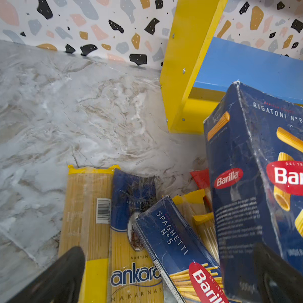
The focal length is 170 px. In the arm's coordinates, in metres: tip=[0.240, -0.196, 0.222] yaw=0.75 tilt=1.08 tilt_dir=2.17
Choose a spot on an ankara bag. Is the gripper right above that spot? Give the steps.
Ankara bag: at (133, 236)
Where the gripper would land: (131, 274)
Gap right in the picture: about -0.002 m
Gap up in the picture: about 0.047 m
Picture right, in the arm's axes = (cos(yaw), sin(yaw)) = (cos(0.75), sin(0.75)) = (0.732, 0.682)
Picture up, in the arm's axes = (-sin(yaw), cos(yaw)) = (-0.682, 0.732)
Move = gap right * picture right + gap up * picture up = -0.002 * (0.732, 0.682) + 0.047 * (-0.682, 0.732) = (-0.034, 0.033) m
New position = tip + move = (0.240, -0.196) + (-0.034, 0.033) = (0.206, -0.163) m
Distance to move = sqrt((-0.034)^2 + 0.033^2) = 0.047 m
Lined up (within 0.02 m)? 0.047 >= 0.02, so no
